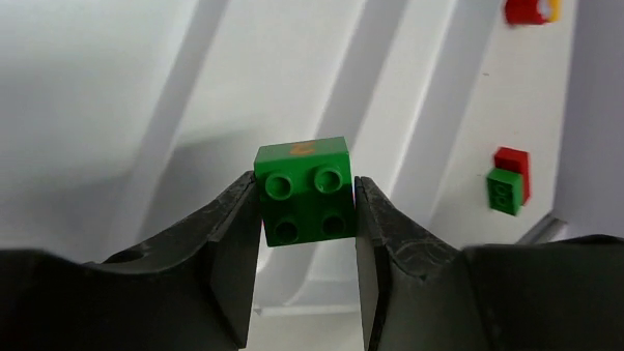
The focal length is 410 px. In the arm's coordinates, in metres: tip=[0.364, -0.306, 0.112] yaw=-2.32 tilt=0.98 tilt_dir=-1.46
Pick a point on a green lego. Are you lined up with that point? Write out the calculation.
Green lego: at (305, 178)
Where the gripper would land, going straight down: (309, 184)
Offset right in the image ≈ -0.010 m
Offset up in the image ≈ 0.007 m
Image right, in the arm's axes = (cos(yaw), sin(yaw)) = (cos(-2.32), sin(-2.32)) = (-0.681, -0.732)
Image up, in the arm's axes = (-sin(yaw), cos(yaw)) = (0.732, -0.681)
Move = offset right × image right + offset up × image up = -0.010 × (-0.681, -0.732) + 0.007 × (0.732, -0.681) = (0.012, 0.003) m
Target = tip + move = (0.364, -0.306) + (0.012, 0.003) = (0.376, -0.303) m
Length of the move = √(0.012² + 0.003²) = 0.012 m
Lined up (within 0.02 m)? 0.012 < 0.02, so yes
